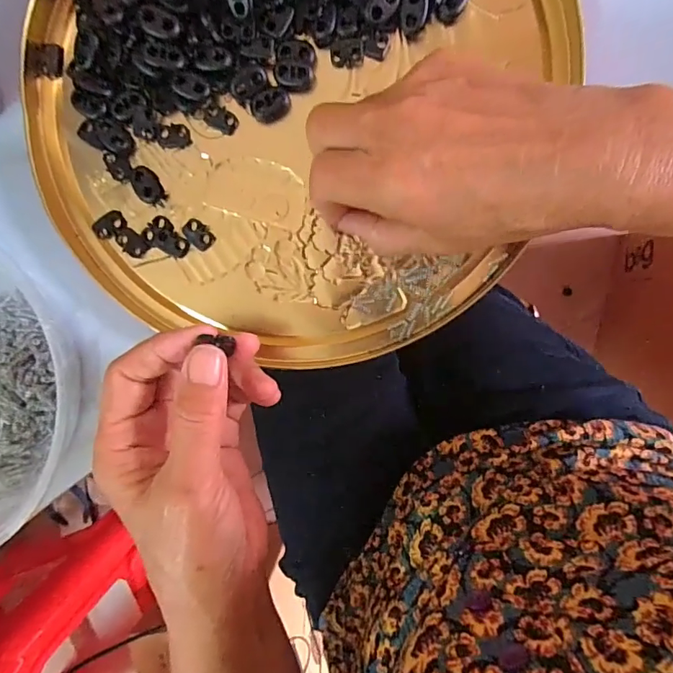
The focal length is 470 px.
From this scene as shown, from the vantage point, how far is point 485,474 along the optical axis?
32.1 centimetres

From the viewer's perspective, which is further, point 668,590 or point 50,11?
point 50,11

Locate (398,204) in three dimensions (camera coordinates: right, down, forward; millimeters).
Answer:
(25, -54, 193)

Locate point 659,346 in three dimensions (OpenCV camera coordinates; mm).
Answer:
(501, 16, 732)

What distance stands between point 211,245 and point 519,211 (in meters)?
0.170

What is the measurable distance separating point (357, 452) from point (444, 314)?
193 millimetres

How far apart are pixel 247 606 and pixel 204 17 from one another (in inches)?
11.75

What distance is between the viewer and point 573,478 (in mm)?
285

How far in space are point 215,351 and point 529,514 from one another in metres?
0.204

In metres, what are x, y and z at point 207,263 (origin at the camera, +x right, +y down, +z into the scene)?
(-0.075, -0.043, 0.275)

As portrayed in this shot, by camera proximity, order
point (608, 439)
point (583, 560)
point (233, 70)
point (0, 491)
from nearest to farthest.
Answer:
point (583, 560), point (233, 70), point (0, 491), point (608, 439)

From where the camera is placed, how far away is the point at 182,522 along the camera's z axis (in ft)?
0.642

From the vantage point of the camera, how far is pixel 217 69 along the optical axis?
0.845ft

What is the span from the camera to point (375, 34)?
0.839 feet

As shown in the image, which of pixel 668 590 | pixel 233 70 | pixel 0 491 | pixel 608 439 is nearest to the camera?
pixel 668 590

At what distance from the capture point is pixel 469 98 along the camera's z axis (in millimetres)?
189

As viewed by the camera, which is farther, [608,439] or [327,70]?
[608,439]

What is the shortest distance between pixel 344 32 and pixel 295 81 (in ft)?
0.121

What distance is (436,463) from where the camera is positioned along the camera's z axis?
0.353 meters

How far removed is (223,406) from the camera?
211 millimetres

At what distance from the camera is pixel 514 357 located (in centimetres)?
39.4

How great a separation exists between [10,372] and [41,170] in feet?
0.385
